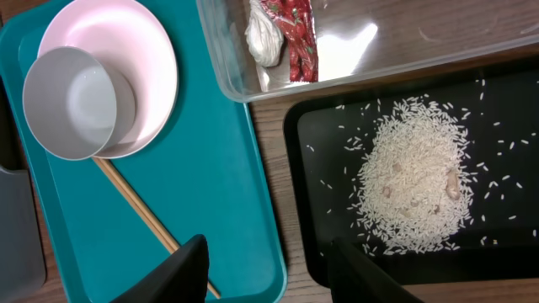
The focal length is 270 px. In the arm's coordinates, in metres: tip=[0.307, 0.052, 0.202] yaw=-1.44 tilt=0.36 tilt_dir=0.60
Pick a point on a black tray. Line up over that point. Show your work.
Black tray: at (506, 260)
Spot straight below the gripper: (299, 162)
Offset right in the picture ~ 0.201 m
Offset up in the picture ~ -0.088 m
Picture right, in the arm's axes = (cos(yaw), sin(yaw)) = (cos(-1.44), sin(-1.44)) = (0.130, -0.991)
Picture up, in the arm's axes = (-sin(yaw), cos(yaw)) = (0.991, 0.130)
Move = offset right * picture right + offset up * picture up = 0.201 * (0.130, -0.991) + (-0.088) * (0.991, 0.130) = (-0.061, -0.211) m
Target = tip + move = (0.307, 0.052) + (-0.061, -0.211) = (0.246, -0.159) m
Distance to move = sqrt((-0.061)**2 + (-0.211)**2) = 0.220 m
Lined up to begin with (within 0.02 m)? 0.220 >= 0.02, so no
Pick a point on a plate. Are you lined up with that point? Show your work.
Plate: at (111, 28)
Spot straight below the gripper: (299, 162)
Offset right in the picture ~ -0.224 m
Offset up in the picture ~ 0.152 m
Picture right, in the arm's axes = (cos(yaw), sin(yaw)) = (cos(-1.44), sin(-1.44)) = (0.130, -0.991)
Picture up, in the arm's axes = (-sin(yaw), cos(yaw)) = (0.991, 0.130)
Move = offset right * picture right + offset up * picture up = -0.224 * (0.130, -0.991) + 0.152 * (0.991, 0.130) = (0.122, 0.242) m
Target = tip + move = (0.307, 0.052) + (0.122, 0.242) = (0.429, 0.294) m
Distance to move = sqrt(0.122**2 + 0.242**2) = 0.271 m
Lined up (within 0.02 m)? 0.271 >= 0.02, so no
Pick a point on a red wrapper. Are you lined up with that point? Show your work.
Red wrapper: at (290, 21)
Spot straight below the gripper: (299, 162)
Offset right in the picture ~ -0.009 m
Offset up in the picture ~ 0.136 m
Picture right, in the arm's axes = (cos(yaw), sin(yaw)) = (cos(-1.44), sin(-1.44)) = (0.130, -0.991)
Picture up, in the arm's axes = (-sin(yaw), cos(yaw)) = (0.991, 0.130)
Move = offset right * picture right + offset up * picture up = -0.009 * (0.130, -0.991) + 0.136 * (0.991, 0.130) = (0.134, 0.027) m
Target = tip + move = (0.307, 0.052) + (0.134, 0.027) = (0.441, 0.079) m
Distance to move = sqrt(0.134**2 + 0.027**2) = 0.137 m
Lined up (within 0.02 m)? 0.137 >= 0.02, so no
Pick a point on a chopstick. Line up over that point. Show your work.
Chopstick: at (167, 240)
Spot straight below the gripper: (299, 162)
Offset right in the picture ~ -0.160 m
Offset up in the picture ~ -0.103 m
Picture right, in the arm's axes = (cos(yaw), sin(yaw)) = (cos(-1.44), sin(-1.44)) = (0.130, -0.991)
Picture up, in the arm's axes = (-sin(yaw), cos(yaw)) = (0.991, 0.130)
Move = offset right * picture right + offset up * picture up = -0.160 * (0.130, -0.991) + (-0.103) * (0.991, 0.130) = (-0.123, 0.145) m
Target = tip + move = (0.307, 0.052) + (-0.123, 0.145) = (0.184, 0.197) m
Distance to move = sqrt((-0.123)**2 + 0.145**2) = 0.190 m
Lined up to begin with (within 0.02 m)? 0.190 >= 0.02, so no
